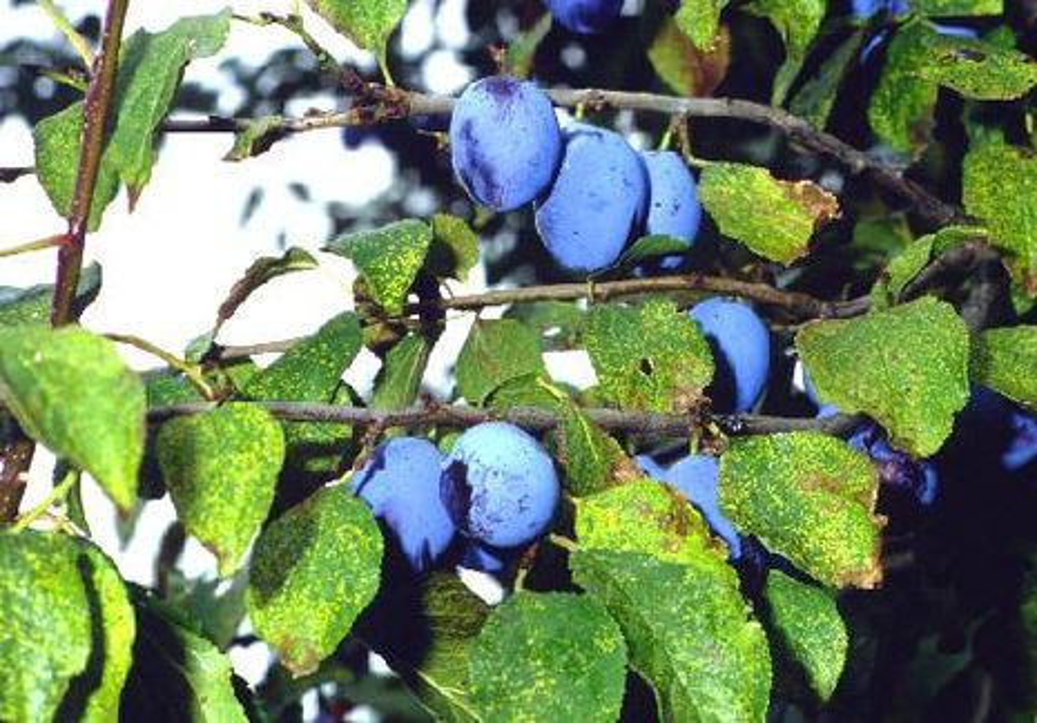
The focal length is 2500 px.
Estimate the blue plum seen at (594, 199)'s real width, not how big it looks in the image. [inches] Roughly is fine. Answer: 1 inch
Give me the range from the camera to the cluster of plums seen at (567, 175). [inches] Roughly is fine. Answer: 30 inches
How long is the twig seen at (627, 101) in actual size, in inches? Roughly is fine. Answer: 10 inches
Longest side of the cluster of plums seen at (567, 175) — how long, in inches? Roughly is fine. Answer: 3 inches
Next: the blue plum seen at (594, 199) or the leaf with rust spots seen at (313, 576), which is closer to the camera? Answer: the leaf with rust spots
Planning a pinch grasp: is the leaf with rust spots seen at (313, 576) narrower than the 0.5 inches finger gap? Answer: no
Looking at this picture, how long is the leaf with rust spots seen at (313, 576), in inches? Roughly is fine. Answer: 2 inches
